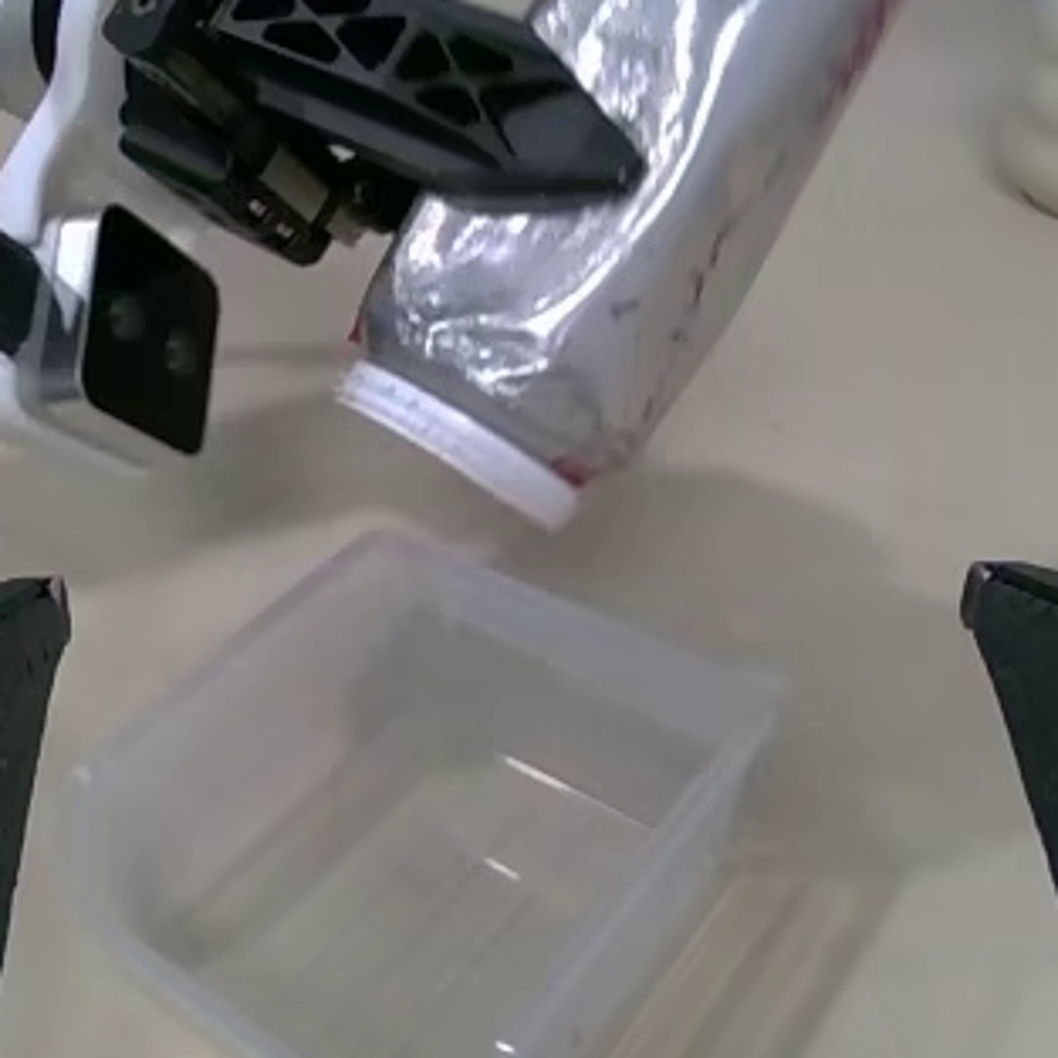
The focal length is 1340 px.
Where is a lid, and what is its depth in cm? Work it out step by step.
Location: (397, 403)
Endpoints: (349, 375), (572, 511)
Apparent size = √((572 - 349)² + (511 - 375)²) = 261 px
Physical size ≈ 4.4 cm
Depth = focal length · physical size / apparent size = 1340 · 4.4 / 261 = 22.6 cm
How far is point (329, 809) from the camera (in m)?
0.304
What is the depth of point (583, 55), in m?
0.219
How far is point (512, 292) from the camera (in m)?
0.218
